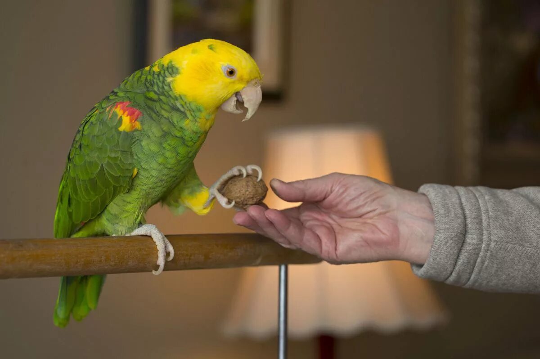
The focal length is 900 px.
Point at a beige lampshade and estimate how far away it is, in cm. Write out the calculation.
Location: (327, 281)
Edges: (318, 127), (339, 334)
Span in the image = √((339 - 318)² + (334 - 127)²) = 208 px
Real span ≈ 27.0 cm
Depth = focal length × real span / span in the image = 900 × 27.0 / 208 = 116.8 cm
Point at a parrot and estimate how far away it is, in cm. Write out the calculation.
Location: (150, 153)
Edges: (55, 324), (227, 43)
Span in the image = √((227 - 55)² + (324 - 43)²) = 329 px
Real span ≈ 29.6 cm
Depth = focal length × real span / span in the image = 900 × 29.6 / 329 = 81.0 cm
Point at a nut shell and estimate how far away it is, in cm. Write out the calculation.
Location: (245, 191)
Edges: (219, 189), (266, 192)
Span in the image = √((266 - 219)² + (192 - 189)²) = 47 px
Real span ≈ 4.3 cm
Depth = focal length × real span / span in the image = 900 × 4.3 / 47 = 82.3 cm
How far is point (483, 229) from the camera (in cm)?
79.7
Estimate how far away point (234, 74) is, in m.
0.784
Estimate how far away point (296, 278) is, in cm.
116.4
